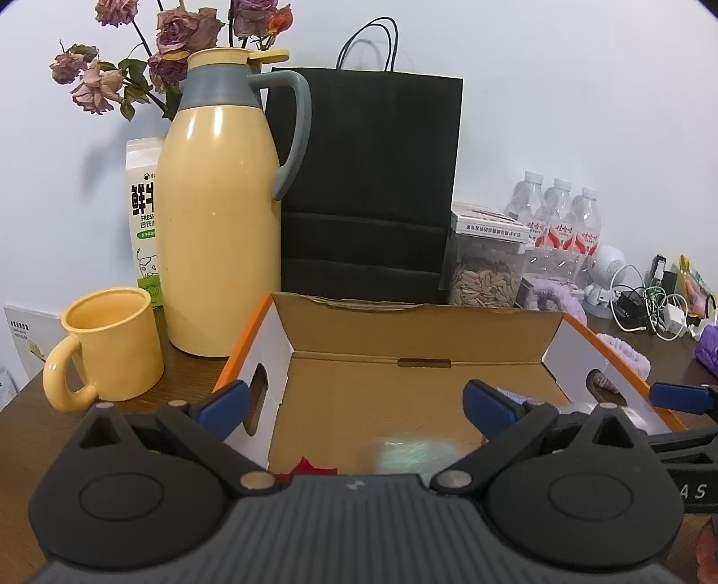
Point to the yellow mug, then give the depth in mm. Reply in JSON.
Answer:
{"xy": [112, 346], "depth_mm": 223}

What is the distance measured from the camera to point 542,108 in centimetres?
44.6

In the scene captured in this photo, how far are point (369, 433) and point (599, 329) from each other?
0.470 metres

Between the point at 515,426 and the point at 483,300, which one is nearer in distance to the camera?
the point at 515,426

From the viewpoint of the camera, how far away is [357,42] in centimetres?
41.7

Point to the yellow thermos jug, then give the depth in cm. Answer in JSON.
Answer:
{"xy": [220, 215], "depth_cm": 27.8}

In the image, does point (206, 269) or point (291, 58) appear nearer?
point (206, 269)

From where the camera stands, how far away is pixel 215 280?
0.298 m

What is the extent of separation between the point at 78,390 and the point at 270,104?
40.1cm

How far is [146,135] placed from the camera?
0.471 m

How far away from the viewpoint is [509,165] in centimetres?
49.4

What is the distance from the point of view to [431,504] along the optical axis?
52 millimetres

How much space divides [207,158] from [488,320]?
1.038 feet

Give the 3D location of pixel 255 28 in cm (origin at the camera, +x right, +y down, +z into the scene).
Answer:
(-11.6, -30.9, 27.4)

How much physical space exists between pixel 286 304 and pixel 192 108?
0.710ft

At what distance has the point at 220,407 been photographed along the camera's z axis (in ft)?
0.360

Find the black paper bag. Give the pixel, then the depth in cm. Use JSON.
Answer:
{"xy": [368, 179], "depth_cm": 41.1}

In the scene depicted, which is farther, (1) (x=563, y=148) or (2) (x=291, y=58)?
(1) (x=563, y=148)

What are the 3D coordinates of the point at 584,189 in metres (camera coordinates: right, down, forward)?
(0.407, -0.198, 0.477)

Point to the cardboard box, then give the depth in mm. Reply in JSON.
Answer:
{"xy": [417, 395], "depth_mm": 302}

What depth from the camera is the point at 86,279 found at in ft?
1.913
